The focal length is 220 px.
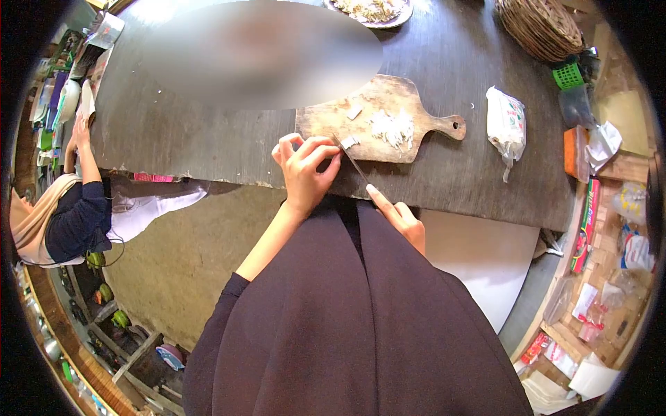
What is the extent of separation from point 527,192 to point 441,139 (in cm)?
30.2

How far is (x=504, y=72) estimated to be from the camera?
0.334 meters

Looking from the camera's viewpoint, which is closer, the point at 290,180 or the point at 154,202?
the point at 290,180

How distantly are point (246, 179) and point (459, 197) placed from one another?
0.415 m

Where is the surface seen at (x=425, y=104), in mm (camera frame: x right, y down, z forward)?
(169, -191, 350)

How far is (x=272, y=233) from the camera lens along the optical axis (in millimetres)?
342

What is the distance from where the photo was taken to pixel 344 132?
345 millimetres

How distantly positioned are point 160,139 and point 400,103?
0.505m

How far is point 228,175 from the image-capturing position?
363 millimetres

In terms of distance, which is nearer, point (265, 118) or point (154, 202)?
point (265, 118)

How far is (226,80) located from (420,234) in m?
0.449

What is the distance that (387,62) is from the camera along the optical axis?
32.9 cm

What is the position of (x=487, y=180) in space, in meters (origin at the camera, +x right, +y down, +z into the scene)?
(0.325, -0.055, 0.377)

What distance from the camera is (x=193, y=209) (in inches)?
53.47

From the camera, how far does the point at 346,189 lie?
1.229 ft

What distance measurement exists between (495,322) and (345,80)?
3.110 feet

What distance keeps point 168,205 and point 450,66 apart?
49.60 inches

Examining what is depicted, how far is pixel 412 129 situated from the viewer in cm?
34.3

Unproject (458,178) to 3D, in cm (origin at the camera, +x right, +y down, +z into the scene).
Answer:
(24.1, -5.4, 37.5)

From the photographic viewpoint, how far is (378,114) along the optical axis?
340mm
